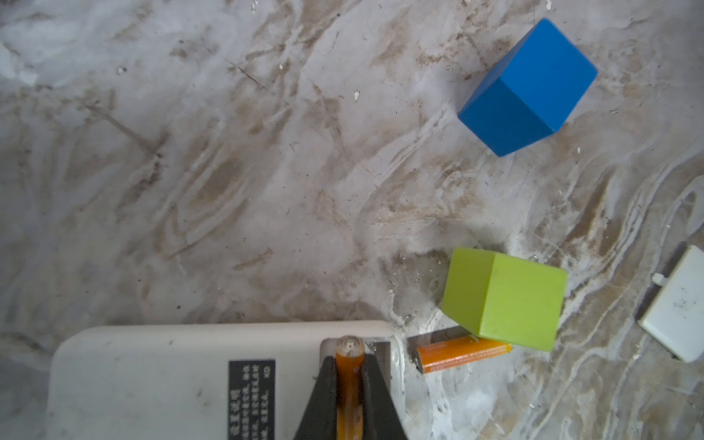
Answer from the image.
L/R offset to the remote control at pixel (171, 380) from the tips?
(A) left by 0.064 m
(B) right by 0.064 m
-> (A) left by 0.064 m
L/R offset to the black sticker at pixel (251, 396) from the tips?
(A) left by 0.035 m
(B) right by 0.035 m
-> (A) left by 0.035 m
